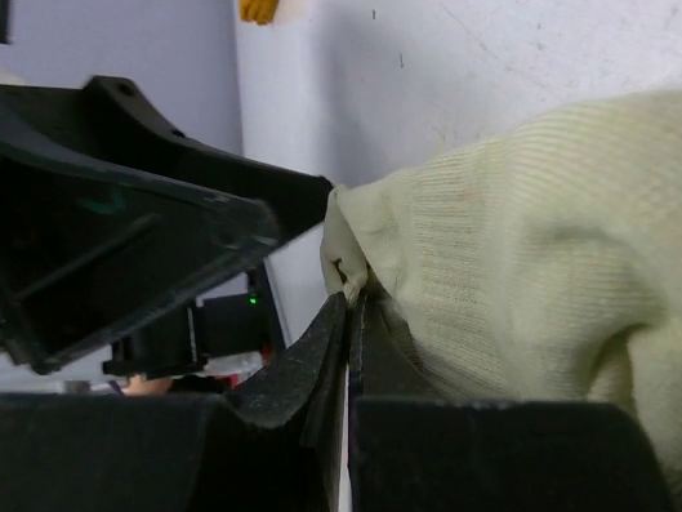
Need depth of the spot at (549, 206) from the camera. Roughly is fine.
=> 7 centimetres
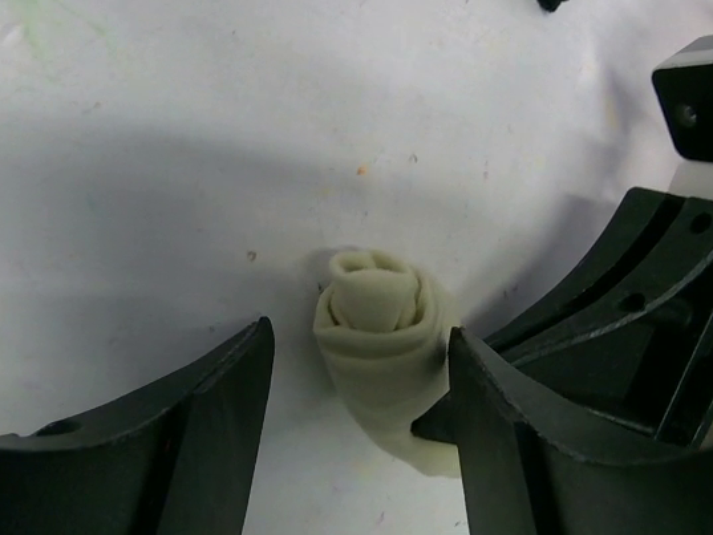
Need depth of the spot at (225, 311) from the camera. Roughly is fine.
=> 15 centimetres
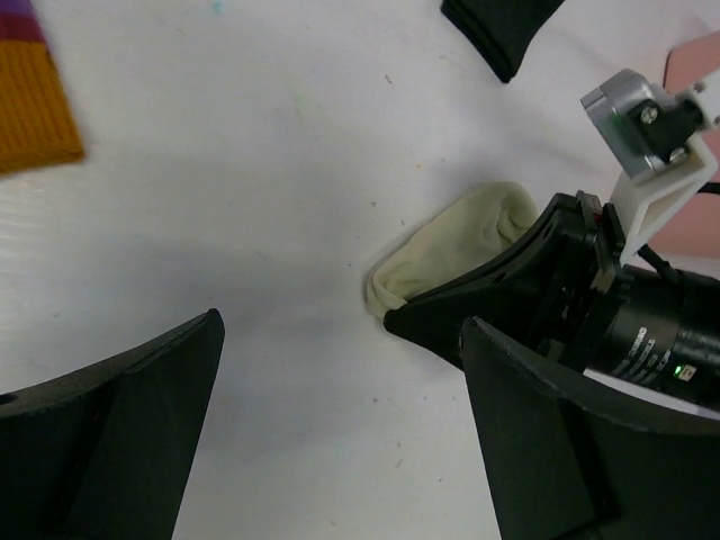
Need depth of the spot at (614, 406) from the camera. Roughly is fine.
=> 8 centimetres
